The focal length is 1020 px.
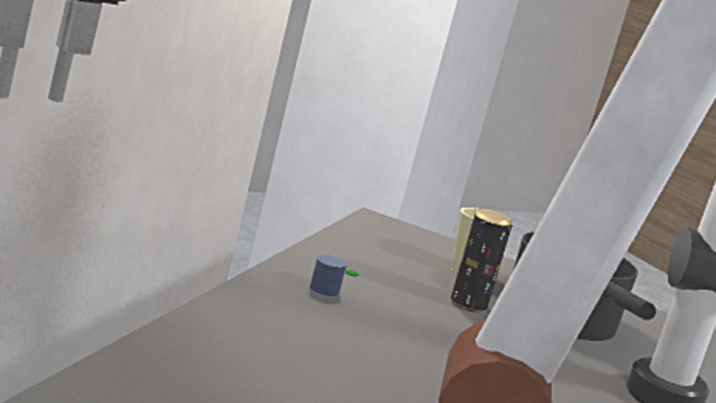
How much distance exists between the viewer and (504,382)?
0.837 meters

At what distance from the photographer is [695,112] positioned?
78.5 centimetres

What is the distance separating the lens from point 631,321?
1.512 metres

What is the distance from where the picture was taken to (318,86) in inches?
93.70

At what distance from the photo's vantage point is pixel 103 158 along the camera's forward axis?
1.342m

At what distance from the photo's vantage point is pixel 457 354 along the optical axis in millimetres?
890

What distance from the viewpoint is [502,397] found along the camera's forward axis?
0.840m

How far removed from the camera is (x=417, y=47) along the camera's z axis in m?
2.282
